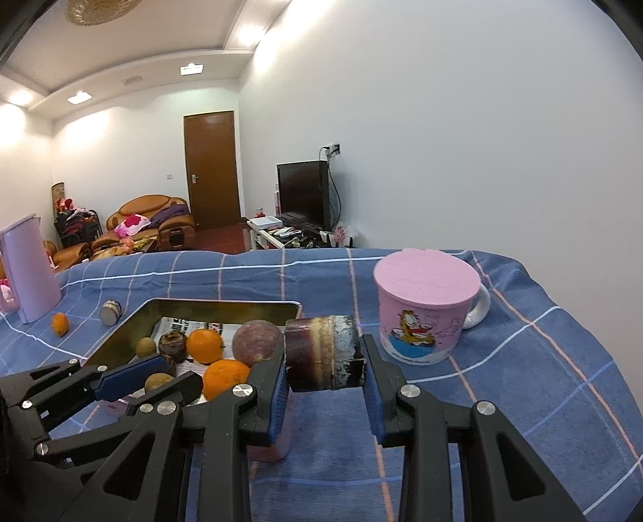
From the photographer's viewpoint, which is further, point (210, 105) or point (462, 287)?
point (210, 105)

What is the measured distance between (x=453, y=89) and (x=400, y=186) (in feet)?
1.80

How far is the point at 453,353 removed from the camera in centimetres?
22.8

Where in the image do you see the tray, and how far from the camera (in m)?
(220, 307), 0.271 m

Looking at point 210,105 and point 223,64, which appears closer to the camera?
point 223,64

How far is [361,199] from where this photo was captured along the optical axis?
1.46 metres

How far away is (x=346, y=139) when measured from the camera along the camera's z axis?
146.9 centimetres

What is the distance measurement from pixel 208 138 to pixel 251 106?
43.64 inches

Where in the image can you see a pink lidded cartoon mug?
(425, 305)

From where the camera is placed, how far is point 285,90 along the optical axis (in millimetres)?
2086

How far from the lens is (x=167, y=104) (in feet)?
10.29

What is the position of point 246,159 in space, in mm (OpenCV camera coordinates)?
(-1157, -1592, 3662)

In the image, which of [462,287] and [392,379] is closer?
[392,379]

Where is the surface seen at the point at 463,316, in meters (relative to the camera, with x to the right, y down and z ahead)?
(0.126, 0.047, 0.198)

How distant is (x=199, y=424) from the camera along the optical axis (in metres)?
0.06

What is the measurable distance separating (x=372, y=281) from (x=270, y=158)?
2761 millimetres

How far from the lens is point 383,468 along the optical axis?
128 millimetres

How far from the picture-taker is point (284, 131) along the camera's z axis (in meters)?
2.27

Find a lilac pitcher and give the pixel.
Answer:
(30,267)

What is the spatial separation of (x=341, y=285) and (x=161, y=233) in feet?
10.72
